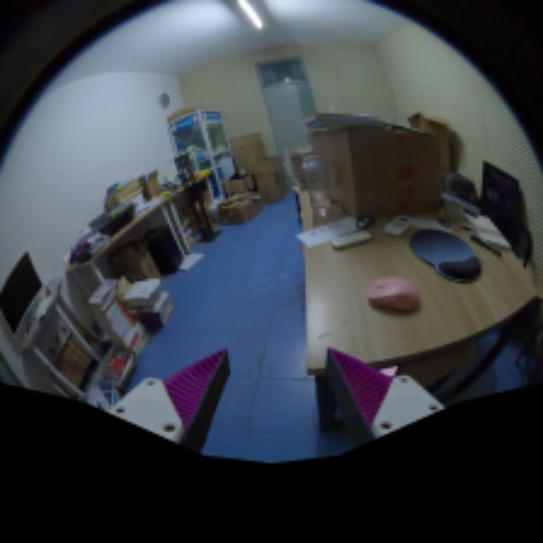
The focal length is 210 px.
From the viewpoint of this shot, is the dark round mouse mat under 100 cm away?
yes

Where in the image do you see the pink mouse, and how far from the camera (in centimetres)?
(393, 294), 33.7 cm

